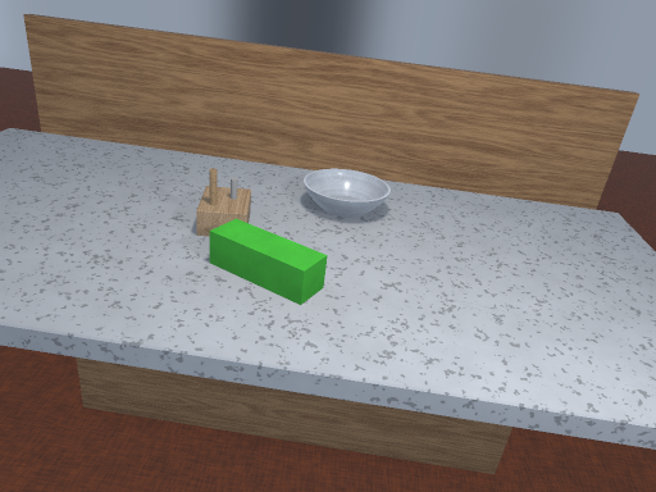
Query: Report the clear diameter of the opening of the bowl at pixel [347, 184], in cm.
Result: 13
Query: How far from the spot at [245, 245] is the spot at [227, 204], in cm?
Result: 14
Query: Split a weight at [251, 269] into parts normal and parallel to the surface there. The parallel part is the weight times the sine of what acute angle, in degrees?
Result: 90
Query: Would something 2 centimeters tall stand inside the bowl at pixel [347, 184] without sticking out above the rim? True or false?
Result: True.
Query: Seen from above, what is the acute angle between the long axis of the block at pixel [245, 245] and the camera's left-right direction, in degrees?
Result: 32
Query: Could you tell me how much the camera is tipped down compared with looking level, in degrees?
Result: 28
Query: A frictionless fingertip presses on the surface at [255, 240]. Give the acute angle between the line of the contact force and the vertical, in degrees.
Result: 0
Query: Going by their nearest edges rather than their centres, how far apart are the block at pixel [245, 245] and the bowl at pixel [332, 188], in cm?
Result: 15
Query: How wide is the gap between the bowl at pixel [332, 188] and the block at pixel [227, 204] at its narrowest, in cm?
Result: 8
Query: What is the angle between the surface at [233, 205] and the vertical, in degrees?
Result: 90
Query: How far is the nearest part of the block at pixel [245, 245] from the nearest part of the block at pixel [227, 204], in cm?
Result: 3
